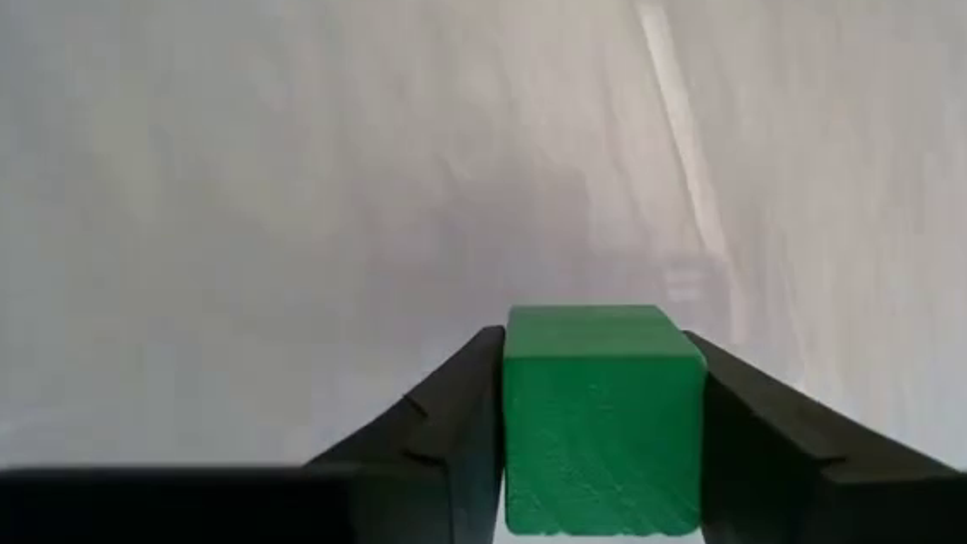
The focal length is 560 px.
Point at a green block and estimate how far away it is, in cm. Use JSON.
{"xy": [601, 414], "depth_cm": 8.1}
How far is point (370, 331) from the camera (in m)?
0.16
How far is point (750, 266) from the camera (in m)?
0.15
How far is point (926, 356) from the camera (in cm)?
15.5
